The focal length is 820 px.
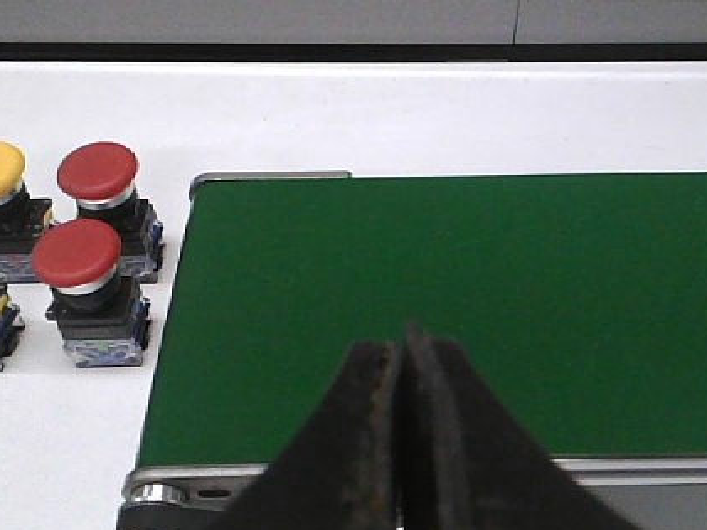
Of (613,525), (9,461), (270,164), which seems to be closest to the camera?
(613,525)

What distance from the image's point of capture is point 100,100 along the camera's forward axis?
21.91 inches

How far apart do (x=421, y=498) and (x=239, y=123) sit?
0.459 metres

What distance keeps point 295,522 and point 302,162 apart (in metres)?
0.447

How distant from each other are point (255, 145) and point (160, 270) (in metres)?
0.109

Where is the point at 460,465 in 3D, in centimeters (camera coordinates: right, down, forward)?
(1.1, 2.0, 8.2)

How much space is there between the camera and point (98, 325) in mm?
395

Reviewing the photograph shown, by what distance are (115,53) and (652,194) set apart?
1.275 feet

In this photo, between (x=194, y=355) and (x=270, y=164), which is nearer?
(x=194, y=355)

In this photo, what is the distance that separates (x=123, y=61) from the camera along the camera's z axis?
1.925ft

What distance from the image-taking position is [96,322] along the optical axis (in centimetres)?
39.4

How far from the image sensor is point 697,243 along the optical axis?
0.370 metres

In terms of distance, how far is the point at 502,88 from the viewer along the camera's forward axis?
55.1 centimetres

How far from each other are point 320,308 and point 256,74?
0.876ft

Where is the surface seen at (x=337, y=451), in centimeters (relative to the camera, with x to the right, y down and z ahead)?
(-0.2, 1.9, 8.8)

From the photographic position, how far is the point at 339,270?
0.369 meters

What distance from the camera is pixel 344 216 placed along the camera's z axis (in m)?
0.390

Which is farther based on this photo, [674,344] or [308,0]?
[308,0]

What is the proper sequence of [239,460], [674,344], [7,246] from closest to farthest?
[239,460] < [674,344] < [7,246]

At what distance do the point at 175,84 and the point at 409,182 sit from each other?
0.236m

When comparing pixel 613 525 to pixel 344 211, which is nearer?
pixel 613 525

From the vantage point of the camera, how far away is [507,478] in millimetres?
80

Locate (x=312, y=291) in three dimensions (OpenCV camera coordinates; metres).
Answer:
(-0.018, 0.012, 0.362)
